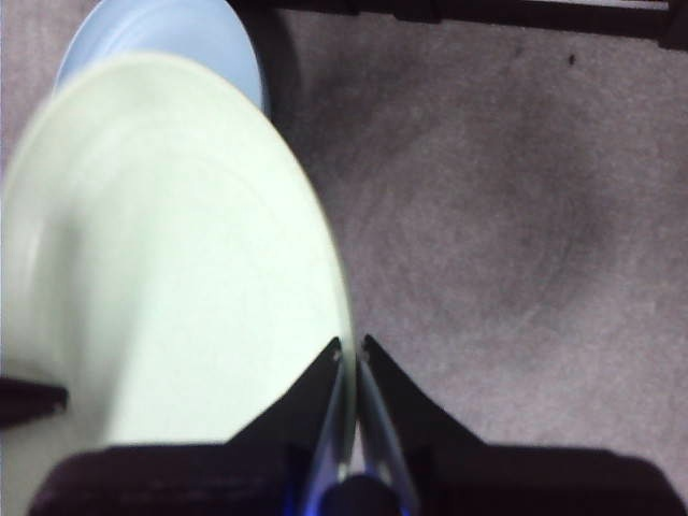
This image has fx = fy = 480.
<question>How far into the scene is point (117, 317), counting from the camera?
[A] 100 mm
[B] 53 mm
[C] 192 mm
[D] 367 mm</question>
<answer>[C] 192 mm</answer>
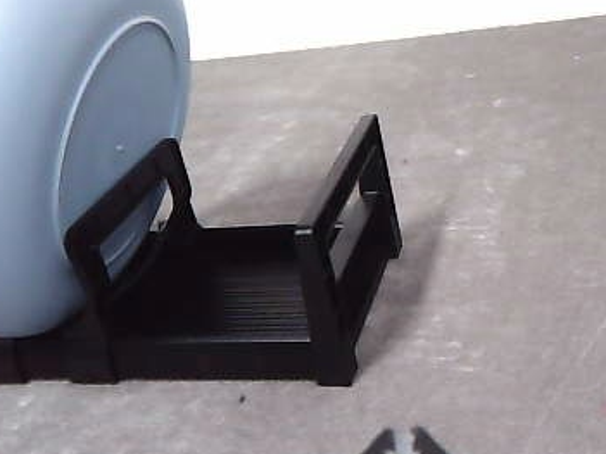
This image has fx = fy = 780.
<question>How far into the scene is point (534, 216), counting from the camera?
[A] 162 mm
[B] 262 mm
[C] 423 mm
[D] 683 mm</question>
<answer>[C] 423 mm</answer>
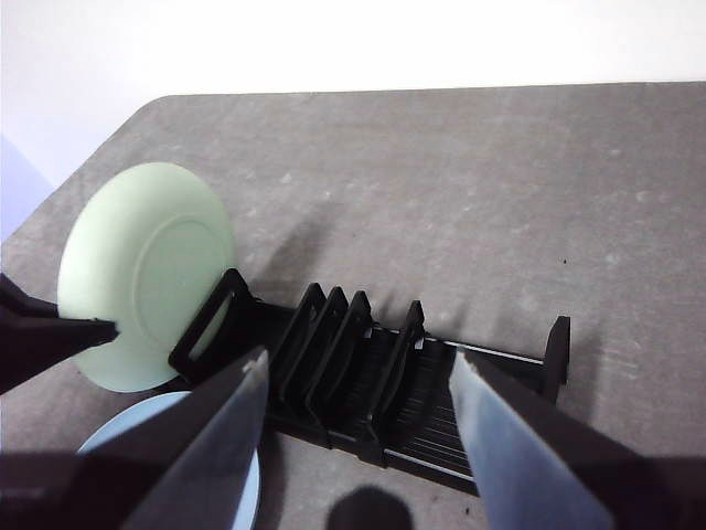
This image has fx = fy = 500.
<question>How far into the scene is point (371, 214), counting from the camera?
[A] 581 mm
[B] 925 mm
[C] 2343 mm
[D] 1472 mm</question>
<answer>[A] 581 mm</answer>
